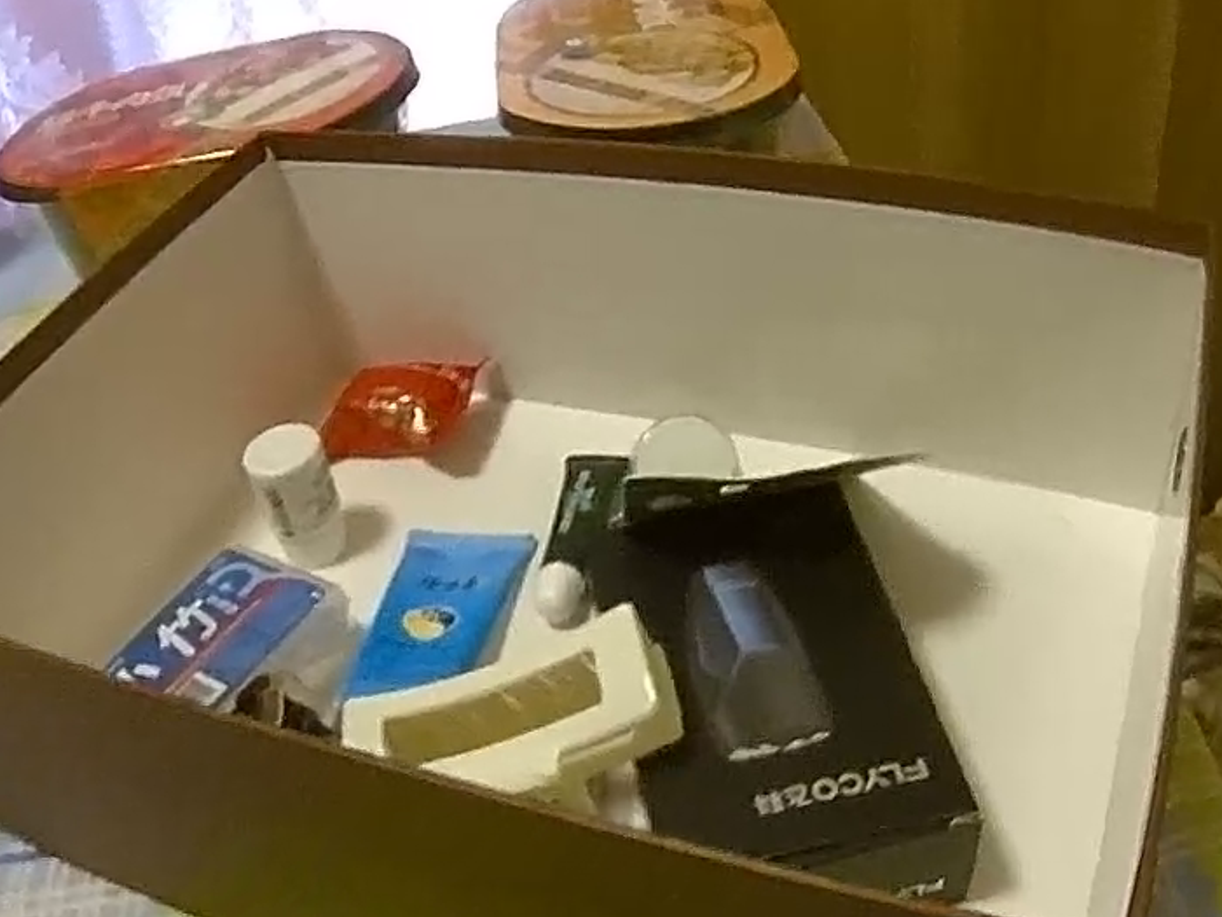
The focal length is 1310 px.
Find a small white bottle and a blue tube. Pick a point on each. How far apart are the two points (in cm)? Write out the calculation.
Small white bottle: at (295, 486), depth ≈ 42.6 cm
Blue tube: at (449, 608), depth ≈ 42.3 cm
Difference in the image plane ≈ 6.7 cm
Depth difference = 42.6 − 42.3 = 0.3 cm
Straight-line distance = √(difference in the image plane² + depth difference²) = √(6.7² + 0.3²) = 6.7 cm
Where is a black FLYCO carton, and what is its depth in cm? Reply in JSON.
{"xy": [798, 696], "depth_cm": 33.8}
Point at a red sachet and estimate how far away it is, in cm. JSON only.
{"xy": [400, 402], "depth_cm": 47.4}
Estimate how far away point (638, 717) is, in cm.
31.2
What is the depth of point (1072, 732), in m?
0.375
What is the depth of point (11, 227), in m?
0.683
